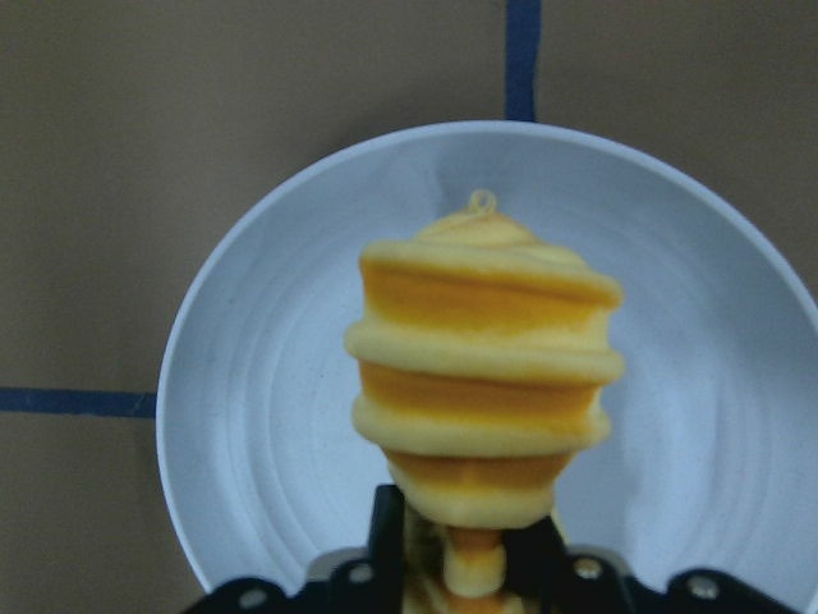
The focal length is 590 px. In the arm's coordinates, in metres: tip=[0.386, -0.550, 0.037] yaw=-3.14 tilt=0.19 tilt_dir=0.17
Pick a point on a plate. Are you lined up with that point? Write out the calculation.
Plate: at (703, 476)
Going straight down, the gripper lands at: (455, 521)
Offset right in the image ≈ 0.072 m
Offset up in the image ≈ 0.000 m
Image right, in the arm's axes = (cos(yaw), sin(yaw)) = (cos(-3.14), sin(-3.14)) = (-1.000, -0.002)
Image up, in the arm's axes = (-sin(yaw), cos(yaw)) = (0.002, -1.000)
Move = offset right × image right + offset up × image up = 0.072 × (-1.000, -0.002) + 0.000 × (0.002, -1.000) = (-0.072, 0.000) m
New position = tip + move = (0.386, -0.550) + (-0.072, 0.000) = (0.314, -0.550) m
Length of the move = √((-0.072)² + 0.000²) = 0.072 m
Lined up (within 0.02 m)? 0.072 ≥ 0.02, so no
